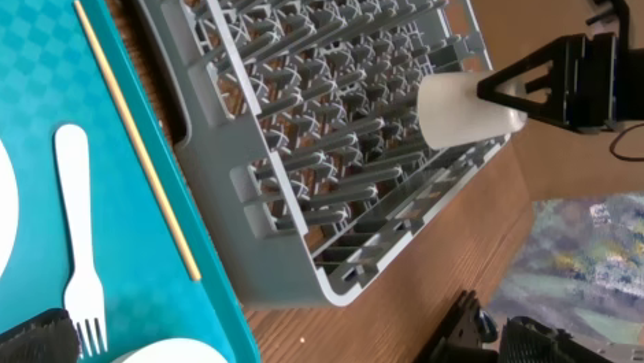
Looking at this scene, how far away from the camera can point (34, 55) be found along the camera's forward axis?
298mm

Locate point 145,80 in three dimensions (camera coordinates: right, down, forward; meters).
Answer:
(-0.148, -0.085, 0.362)

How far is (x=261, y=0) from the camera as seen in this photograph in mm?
417

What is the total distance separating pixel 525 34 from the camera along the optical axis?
86.0 cm

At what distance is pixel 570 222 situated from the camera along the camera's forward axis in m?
0.95

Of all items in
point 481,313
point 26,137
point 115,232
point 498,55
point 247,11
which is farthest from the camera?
point 498,55

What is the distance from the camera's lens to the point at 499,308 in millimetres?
1092

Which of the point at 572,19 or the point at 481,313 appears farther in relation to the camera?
the point at 572,19

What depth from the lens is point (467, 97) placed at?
0.42m

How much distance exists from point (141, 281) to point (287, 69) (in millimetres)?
248

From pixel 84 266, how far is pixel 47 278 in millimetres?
23

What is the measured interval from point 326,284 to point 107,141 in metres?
0.20

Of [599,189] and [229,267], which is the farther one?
[599,189]

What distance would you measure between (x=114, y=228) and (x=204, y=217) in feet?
0.27

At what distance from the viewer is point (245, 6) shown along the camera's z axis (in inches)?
16.81

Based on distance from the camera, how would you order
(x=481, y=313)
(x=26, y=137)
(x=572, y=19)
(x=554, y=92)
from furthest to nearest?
(x=572, y=19) > (x=481, y=313) > (x=554, y=92) > (x=26, y=137)

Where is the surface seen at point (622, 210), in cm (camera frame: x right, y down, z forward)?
(57.2, 5.5, 88.9)

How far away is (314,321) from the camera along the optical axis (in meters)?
0.46

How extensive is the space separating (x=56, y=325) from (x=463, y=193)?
72.2 cm

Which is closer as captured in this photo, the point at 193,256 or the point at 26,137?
the point at 26,137

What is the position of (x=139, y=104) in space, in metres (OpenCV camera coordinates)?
(-0.145, -0.061, 0.340)

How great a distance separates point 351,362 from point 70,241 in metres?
0.32

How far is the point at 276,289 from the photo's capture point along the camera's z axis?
364 mm
